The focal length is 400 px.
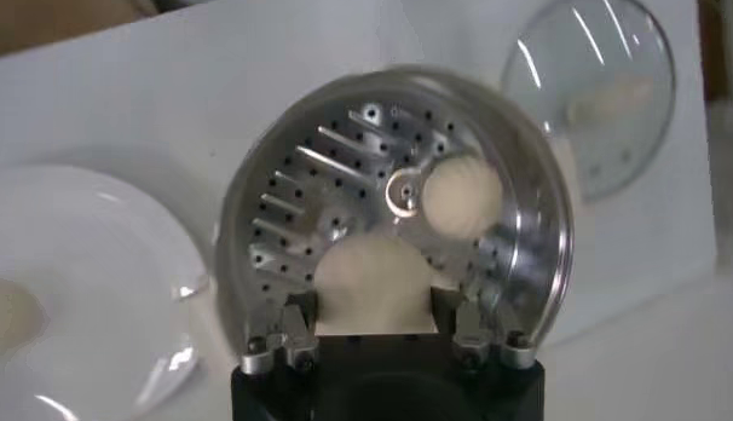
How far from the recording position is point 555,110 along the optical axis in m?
0.562

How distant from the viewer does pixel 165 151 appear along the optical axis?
461 mm

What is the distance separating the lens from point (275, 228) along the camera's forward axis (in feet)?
1.184

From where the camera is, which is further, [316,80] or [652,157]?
[652,157]

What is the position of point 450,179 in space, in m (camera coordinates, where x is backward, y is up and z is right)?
(-0.356, 0.027, 0.075)

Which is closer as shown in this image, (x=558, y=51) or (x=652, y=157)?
(x=558, y=51)

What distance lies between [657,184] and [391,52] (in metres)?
0.477

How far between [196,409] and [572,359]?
1.818 ft

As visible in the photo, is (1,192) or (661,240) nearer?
(1,192)

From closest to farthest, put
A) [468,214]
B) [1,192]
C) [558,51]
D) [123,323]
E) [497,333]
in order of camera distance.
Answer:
[497,333] → [468,214] → [1,192] → [123,323] → [558,51]

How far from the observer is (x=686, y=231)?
66.1cm

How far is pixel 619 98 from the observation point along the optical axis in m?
0.578

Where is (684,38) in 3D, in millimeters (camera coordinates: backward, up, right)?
(-590, 256, 473)

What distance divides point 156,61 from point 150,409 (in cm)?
43.1

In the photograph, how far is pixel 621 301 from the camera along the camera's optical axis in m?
0.653

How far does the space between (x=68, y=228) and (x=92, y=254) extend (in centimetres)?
3.9

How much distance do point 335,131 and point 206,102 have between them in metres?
0.198

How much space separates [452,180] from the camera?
35.5 centimetres

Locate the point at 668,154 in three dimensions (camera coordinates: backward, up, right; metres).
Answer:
(-0.623, 0.089, 0.476)

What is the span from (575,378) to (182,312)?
560 millimetres

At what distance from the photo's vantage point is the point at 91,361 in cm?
47.9

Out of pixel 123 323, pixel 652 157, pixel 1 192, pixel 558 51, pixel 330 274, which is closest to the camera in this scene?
pixel 330 274

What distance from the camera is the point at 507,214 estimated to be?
15.52 inches
